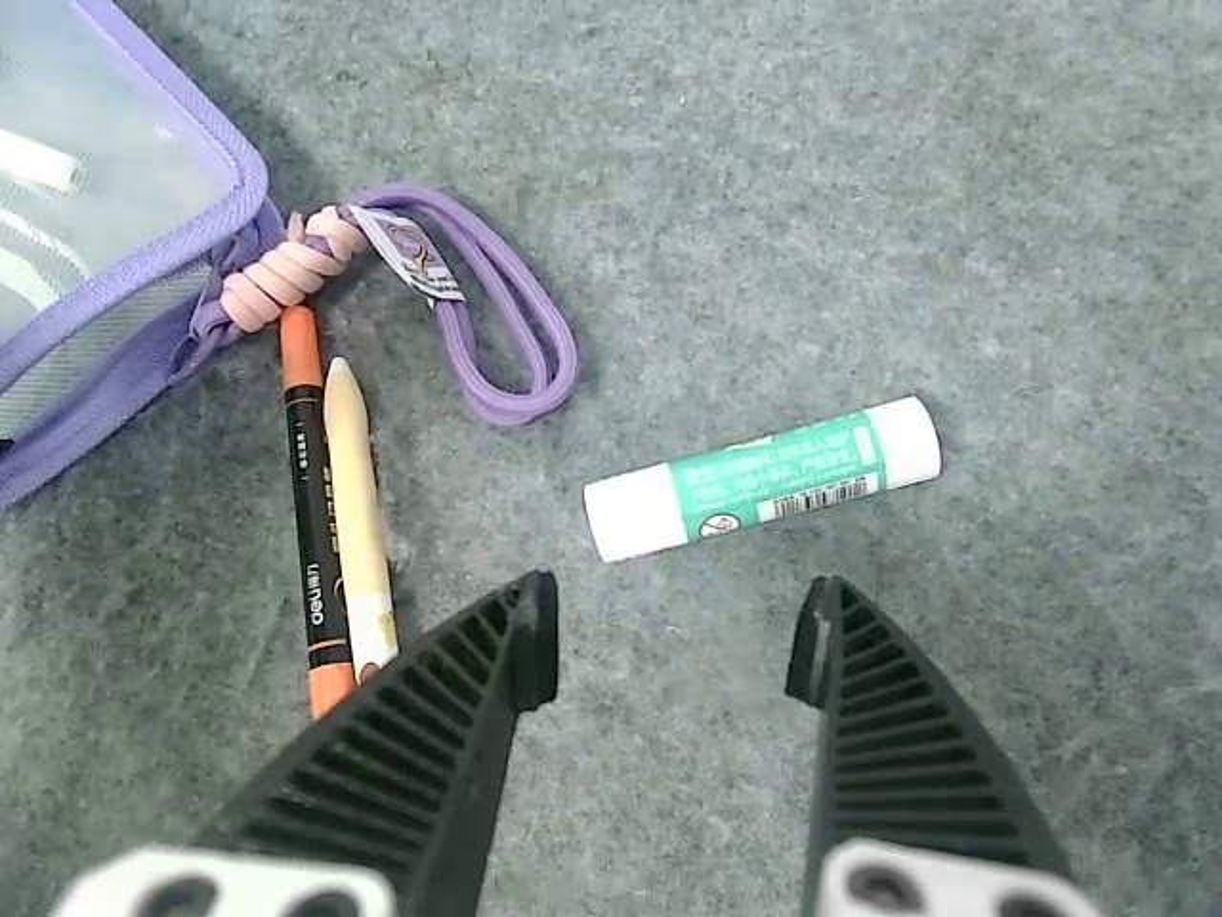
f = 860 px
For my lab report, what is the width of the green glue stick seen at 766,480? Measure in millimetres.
19 millimetres
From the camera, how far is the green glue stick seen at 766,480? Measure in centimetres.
20.0 centimetres
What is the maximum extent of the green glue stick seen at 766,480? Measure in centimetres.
8.4 centimetres
